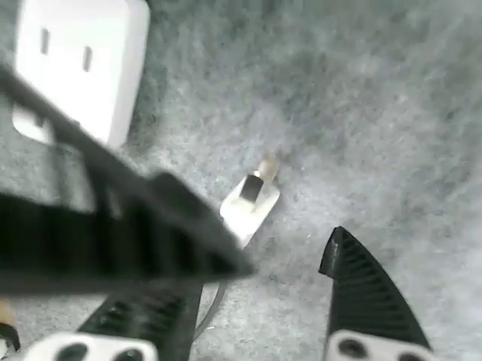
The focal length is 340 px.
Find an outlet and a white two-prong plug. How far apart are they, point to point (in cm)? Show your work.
Outlet: at (80, 50), depth ~ 10.0 cm
White two-prong plug: at (248, 204), depth ~ 13.5 cm
Difference in the image plane ~ 6.9 cm
Depth difference = 13.5 - 10.0 = 3.5 cm
Distance = sqrt(difference in the image plane**2 + depth difference**2) = sqrt(6.9**2 + 3.5**2) = 7.7 cm
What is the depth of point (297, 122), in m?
0.123
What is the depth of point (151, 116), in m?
0.126
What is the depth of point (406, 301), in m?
0.090
